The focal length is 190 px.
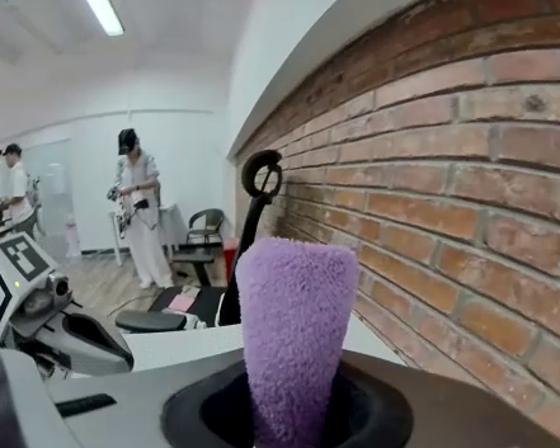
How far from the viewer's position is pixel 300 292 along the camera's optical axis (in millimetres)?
58

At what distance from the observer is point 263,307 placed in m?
0.061

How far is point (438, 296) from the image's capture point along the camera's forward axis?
234mm

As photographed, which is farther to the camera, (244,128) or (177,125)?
(177,125)

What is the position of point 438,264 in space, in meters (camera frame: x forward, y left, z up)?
(0.242, -0.249, -0.058)

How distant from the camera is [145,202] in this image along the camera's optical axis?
5.054ft

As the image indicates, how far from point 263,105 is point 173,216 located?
2470mm

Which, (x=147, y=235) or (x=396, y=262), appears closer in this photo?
(x=396, y=262)

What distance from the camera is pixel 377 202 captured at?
1.234 feet

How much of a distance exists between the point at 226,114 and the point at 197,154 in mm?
739

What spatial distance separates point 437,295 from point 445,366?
0.122m

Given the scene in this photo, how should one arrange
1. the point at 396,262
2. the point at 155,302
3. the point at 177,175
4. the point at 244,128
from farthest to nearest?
the point at 177,175, the point at 244,128, the point at 155,302, the point at 396,262

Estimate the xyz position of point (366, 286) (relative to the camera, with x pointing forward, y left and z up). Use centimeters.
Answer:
(39.4, -19.6, -13.8)

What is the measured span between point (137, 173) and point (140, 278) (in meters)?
1.058

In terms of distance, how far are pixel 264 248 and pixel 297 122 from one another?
81.7 centimetres

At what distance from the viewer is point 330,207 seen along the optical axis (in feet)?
1.779

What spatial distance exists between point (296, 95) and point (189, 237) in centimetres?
253.4

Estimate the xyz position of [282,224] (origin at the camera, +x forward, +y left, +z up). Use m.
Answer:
(0.925, -0.012, 0.001)

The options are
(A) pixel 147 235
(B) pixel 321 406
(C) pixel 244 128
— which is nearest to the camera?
(B) pixel 321 406

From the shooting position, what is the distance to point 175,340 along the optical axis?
311 millimetres

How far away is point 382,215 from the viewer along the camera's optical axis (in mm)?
361

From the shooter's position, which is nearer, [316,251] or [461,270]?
[316,251]

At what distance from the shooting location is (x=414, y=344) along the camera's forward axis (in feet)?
0.843
